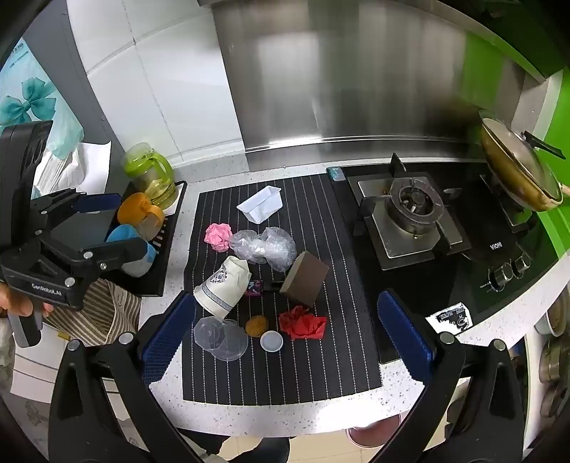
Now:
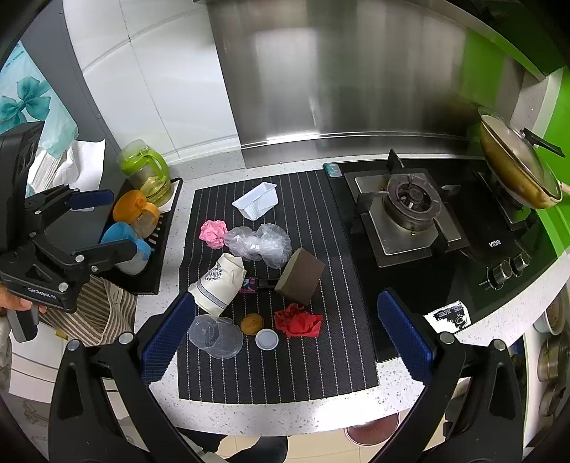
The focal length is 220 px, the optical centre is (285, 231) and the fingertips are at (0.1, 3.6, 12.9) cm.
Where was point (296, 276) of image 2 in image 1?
[300, 278]
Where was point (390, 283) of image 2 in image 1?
[390, 284]
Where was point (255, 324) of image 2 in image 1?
[260, 326]
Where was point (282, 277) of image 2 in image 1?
[287, 279]
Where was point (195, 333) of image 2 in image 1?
[200, 334]
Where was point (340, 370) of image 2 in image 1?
[343, 371]
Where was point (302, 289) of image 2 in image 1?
[307, 292]
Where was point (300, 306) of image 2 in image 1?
[305, 308]
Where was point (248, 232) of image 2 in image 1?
[253, 235]
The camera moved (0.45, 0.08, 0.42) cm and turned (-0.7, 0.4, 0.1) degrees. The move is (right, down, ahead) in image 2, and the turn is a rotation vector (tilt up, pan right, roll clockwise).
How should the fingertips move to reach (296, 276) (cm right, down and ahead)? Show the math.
Same point in image 1: (300, 278)
Lens distortion: small
Without the rotation = (300, 278) rotated by (0.7, -0.4, -0.1) degrees = (299, 275)
Disparity in x = 299 - 296 = 3 px, too small to triangulate
Estimated depth ≈ 30.1 cm
Right of the camera = (x - centre x) · depth / focal length = (296 - 285) · 30.1 / 220 = 1.5 cm
Down from the camera = (y - centre y) · depth / focal length = (276 - 231) · 30.1 / 220 = 6.2 cm
Offset = (right, down, depth) - fingertips = (1.5, 6.2, 30.1) - (0.1, 3.6, 12.9) = (1.4, 2.6, 17.2) cm
Is that point where the fingertips would close? no
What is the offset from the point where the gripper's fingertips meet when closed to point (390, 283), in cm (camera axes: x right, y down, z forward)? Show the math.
Same point in image 1: (390, 284)
Lens distortion: too large to triangulate
Estimated depth ≈ 31.3 cm
Right of the camera ≈ 16.7 cm
Down from the camera ≈ 8.3 cm
Offset = (right, down, depth) - fingertips = (16.7, 8.3, 31.3) - (0.1, 3.6, 12.9) = (16.6, 4.7, 18.4) cm
Is that point where the fingertips would close? no
